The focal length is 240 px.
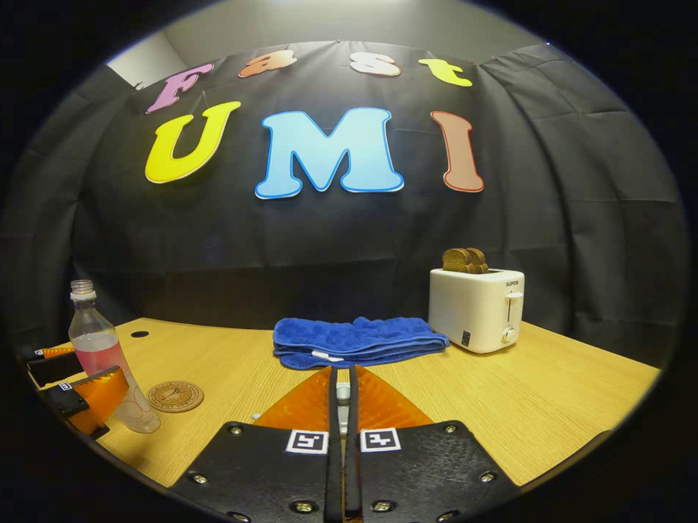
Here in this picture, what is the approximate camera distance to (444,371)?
1.017 feet

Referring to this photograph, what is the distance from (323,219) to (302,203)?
2.72 inches

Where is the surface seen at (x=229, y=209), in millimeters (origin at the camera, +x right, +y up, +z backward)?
(-308, 155, -535)

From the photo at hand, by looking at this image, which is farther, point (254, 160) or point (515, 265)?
point (515, 265)

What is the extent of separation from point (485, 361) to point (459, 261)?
0.234 metres

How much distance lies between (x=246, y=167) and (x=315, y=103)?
1.062 ft

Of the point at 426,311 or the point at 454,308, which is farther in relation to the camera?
the point at 426,311

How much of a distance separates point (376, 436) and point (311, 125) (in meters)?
0.722

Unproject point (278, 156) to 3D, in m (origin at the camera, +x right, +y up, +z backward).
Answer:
(-0.184, 0.319, -0.544)

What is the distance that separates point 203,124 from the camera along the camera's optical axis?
0.491m

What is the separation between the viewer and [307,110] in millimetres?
559

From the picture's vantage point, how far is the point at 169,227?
0.520 metres

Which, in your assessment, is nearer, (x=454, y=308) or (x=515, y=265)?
(x=454, y=308)

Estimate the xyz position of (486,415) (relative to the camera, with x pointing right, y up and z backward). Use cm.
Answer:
(16.0, -19.8, -17.5)

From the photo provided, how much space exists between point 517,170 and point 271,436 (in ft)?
2.892

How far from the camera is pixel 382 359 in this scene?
0.381 metres

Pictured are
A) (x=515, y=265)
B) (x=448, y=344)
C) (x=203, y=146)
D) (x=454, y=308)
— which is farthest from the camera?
(x=515, y=265)

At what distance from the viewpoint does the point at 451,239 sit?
59.7 centimetres

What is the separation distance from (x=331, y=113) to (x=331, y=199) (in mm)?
328

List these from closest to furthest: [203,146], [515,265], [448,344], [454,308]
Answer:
[448,344] → [454,308] → [203,146] → [515,265]

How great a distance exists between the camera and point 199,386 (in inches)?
9.94

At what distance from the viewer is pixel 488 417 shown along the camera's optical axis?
0.559ft

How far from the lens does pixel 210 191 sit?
0.527 meters
